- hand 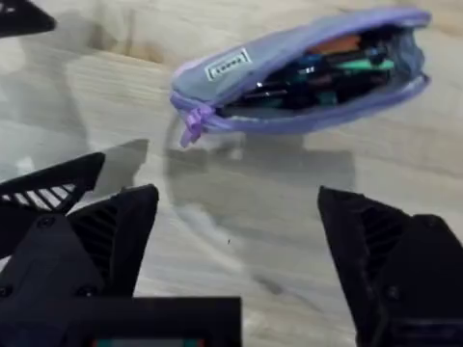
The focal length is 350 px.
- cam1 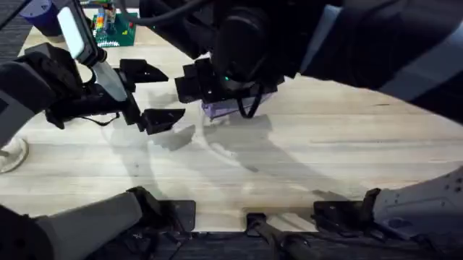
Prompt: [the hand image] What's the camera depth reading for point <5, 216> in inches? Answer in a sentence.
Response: The picture puts point <5, 216> at a depth of 8.5 inches.

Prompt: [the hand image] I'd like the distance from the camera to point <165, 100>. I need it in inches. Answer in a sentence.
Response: From where the picture was taken, point <165, 100> is about 14.2 inches away.

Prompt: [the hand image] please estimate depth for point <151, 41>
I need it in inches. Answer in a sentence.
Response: Relative to the camera, point <151, 41> sits at a depth of 13.8 inches.

